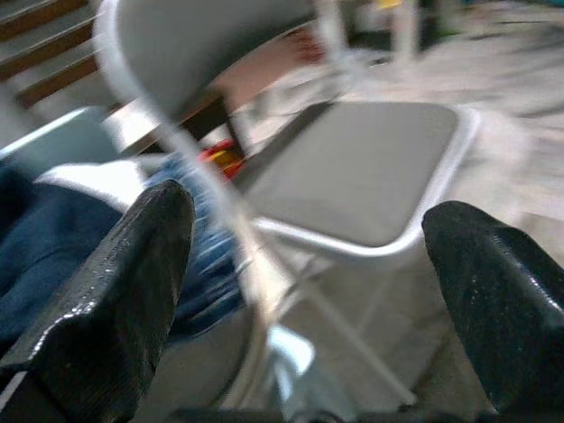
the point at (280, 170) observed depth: 66.0 cm
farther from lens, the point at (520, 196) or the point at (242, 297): The point at (520, 196)
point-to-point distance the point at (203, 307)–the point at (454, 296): 19.5 cm
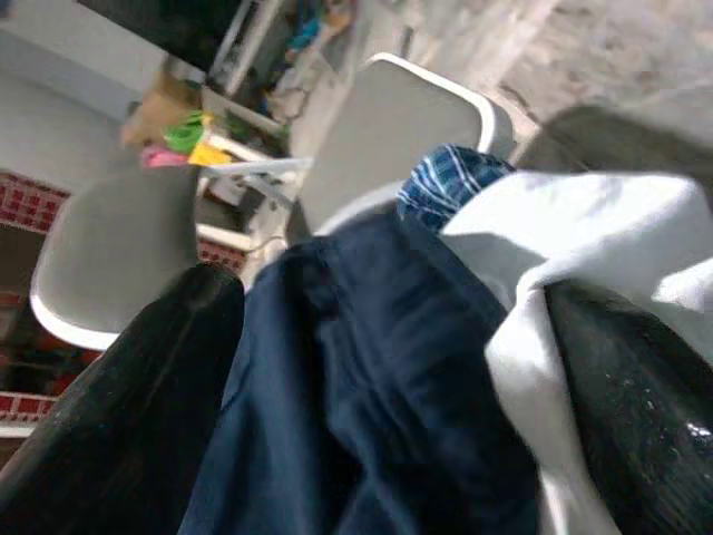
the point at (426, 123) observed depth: 57.2 cm
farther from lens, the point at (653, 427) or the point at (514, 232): The point at (514, 232)
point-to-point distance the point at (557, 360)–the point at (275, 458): 8.8 cm
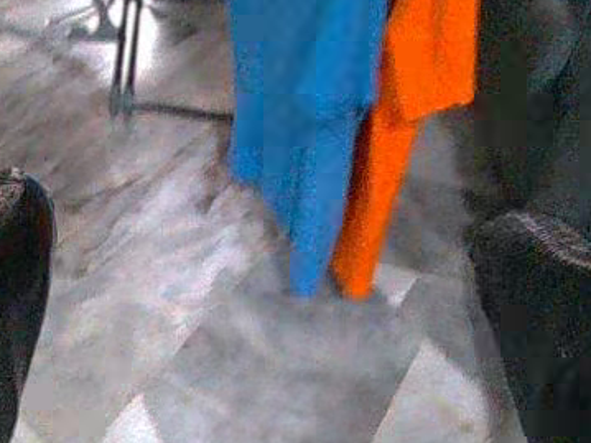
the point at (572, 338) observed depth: 8.2 cm
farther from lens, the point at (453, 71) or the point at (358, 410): The point at (358, 410)
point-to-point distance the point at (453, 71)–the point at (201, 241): 55.1 cm
